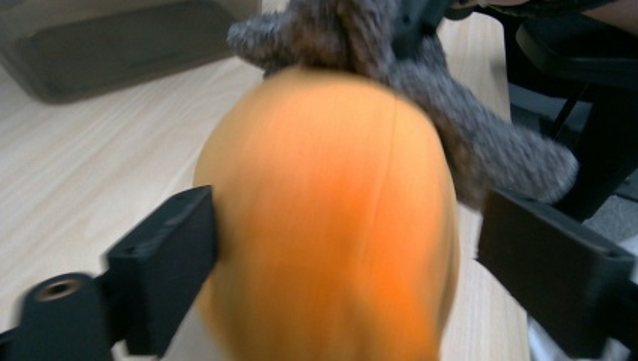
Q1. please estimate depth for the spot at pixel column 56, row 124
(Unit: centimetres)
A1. Approx. 23.3 cm

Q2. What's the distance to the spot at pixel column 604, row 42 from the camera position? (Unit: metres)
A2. Approx. 0.270 m

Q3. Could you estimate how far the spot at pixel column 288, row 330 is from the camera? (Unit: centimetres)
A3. Approx. 8.6 cm

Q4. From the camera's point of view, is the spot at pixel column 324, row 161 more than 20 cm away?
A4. No

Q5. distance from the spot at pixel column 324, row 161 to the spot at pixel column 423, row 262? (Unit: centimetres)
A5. Approx. 4.0 cm

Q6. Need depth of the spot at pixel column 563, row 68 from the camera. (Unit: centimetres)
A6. Approx. 26.6 cm

